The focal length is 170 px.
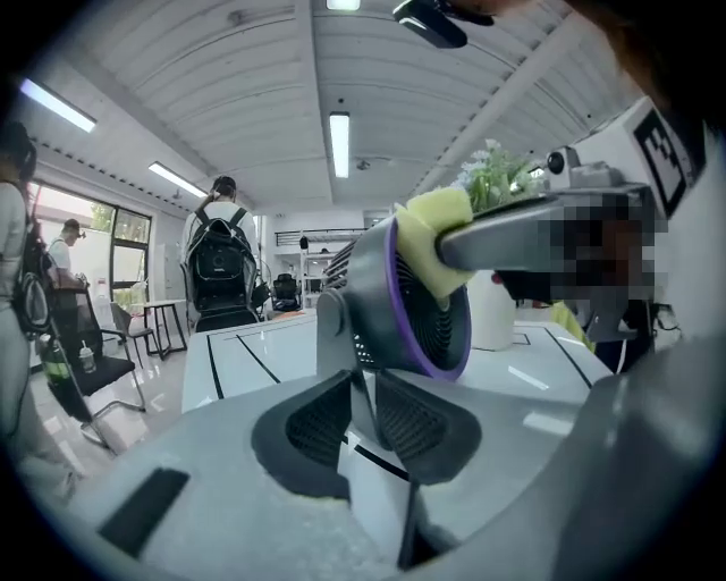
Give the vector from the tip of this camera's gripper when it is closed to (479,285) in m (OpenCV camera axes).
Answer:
(0.190, -0.054, 0.151)

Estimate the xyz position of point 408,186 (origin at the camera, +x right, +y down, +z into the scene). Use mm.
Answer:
(989, -2154, 3357)

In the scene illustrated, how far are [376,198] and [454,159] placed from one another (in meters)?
2.029

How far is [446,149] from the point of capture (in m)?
2.114

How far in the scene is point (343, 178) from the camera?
299.9cm

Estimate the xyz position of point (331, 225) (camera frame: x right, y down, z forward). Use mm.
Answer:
(-965, -1858, 5043)

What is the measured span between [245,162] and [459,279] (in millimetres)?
3400

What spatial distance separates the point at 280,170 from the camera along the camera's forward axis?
2.485 meters

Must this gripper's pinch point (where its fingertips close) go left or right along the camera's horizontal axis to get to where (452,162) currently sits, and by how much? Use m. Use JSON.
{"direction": "right", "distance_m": 1.441}

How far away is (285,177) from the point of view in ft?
8.875

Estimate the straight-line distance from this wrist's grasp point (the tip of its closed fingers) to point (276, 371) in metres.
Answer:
0.198

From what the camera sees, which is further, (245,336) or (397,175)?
(397,175)

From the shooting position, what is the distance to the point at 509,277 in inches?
4.17

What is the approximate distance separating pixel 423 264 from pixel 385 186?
12.791 feet

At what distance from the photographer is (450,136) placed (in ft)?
5.996

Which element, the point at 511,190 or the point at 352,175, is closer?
the point at 511,190

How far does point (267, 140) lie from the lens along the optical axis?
68.02 inches

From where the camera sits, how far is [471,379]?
0.182 m

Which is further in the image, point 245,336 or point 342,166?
point 342,166

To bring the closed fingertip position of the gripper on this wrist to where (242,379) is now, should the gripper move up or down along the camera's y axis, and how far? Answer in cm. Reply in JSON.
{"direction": "down", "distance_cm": 8.1}

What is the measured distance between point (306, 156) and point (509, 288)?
10.120 feet

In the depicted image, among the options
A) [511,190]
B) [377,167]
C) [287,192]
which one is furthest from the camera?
[287,192]

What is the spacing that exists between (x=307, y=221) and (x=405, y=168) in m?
3.347

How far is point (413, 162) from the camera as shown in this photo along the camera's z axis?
2.522 metres

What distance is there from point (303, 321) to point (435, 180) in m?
3.598

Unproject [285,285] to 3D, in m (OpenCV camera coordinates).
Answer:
(-1.703, -0.008, 3.554)

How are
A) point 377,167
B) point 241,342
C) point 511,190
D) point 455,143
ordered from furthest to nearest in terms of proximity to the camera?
point 377,167 > point 455,143 > point 241,342 > point 511,190
